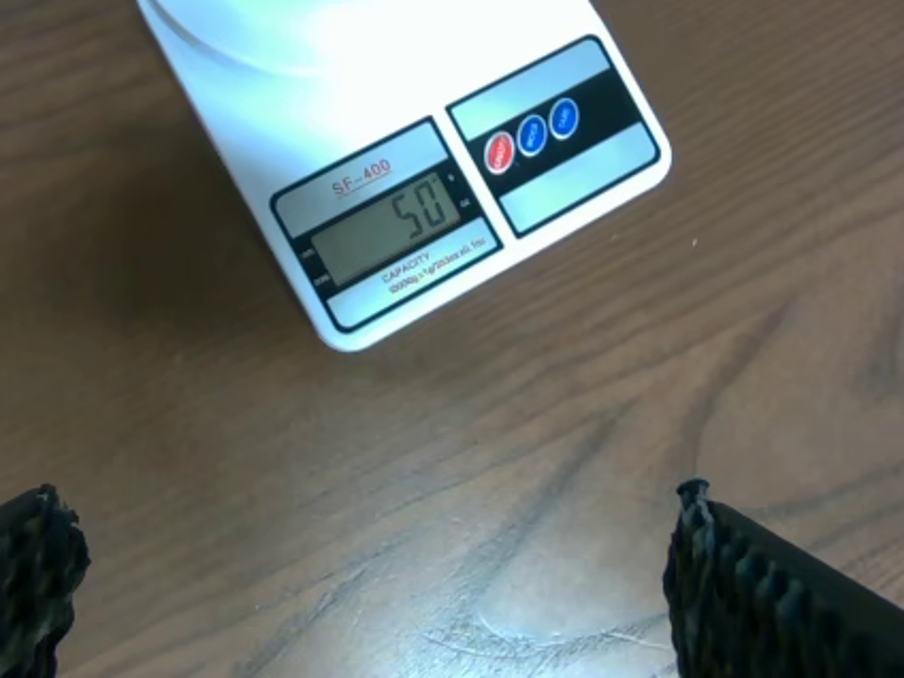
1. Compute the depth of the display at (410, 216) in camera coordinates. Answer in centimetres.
It's about 24.8 cm away.
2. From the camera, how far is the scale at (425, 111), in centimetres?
The camera is 25.2 cm from the scale at (425, 111).
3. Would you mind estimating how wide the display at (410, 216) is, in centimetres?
Best guess: 2.0 cm.
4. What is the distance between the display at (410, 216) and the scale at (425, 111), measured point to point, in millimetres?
Around 39 mm, point to point.
